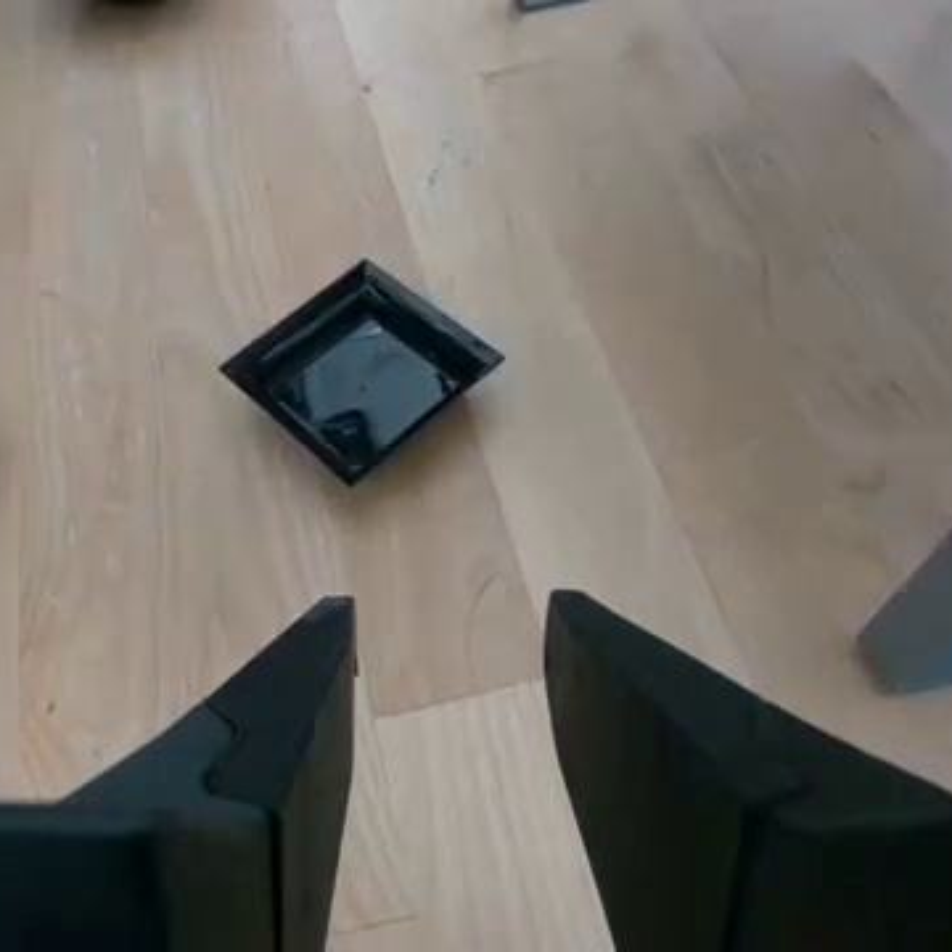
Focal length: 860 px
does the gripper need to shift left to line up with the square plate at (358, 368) Yes
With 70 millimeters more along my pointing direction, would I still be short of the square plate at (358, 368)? Yes
